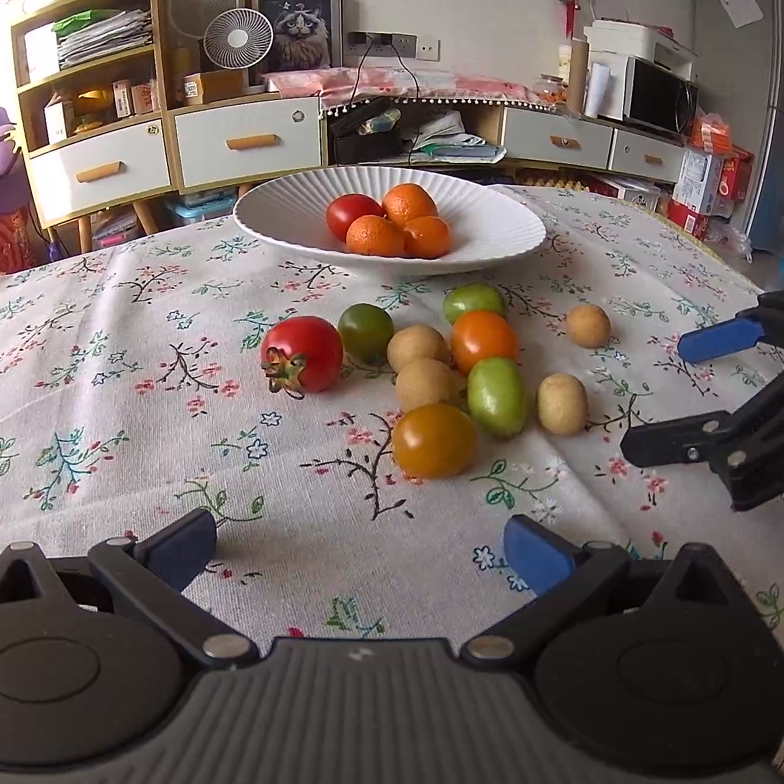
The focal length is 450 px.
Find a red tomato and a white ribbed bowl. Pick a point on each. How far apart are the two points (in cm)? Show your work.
Red tomato: pixel (301, 352), depth ≈ 18.6 cm
White ribbed bowl: pixel (493, 230), depth ≈ 29.5 cm
Difference across the image ≈ 16.1 cm
Depth difference = 29.5 − 18.6 = 10.9 cm
Straight-line distance = √(difference across the image² + depth difference²) = √(16.1² + 10.9²) = 19.4 cm
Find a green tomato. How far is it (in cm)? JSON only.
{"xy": [469, 298], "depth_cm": 22.2}
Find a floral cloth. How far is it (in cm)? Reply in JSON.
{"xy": [90, 398], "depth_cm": 19.9}
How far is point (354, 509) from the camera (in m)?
0.16
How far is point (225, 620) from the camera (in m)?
0.13
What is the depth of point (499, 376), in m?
0.18
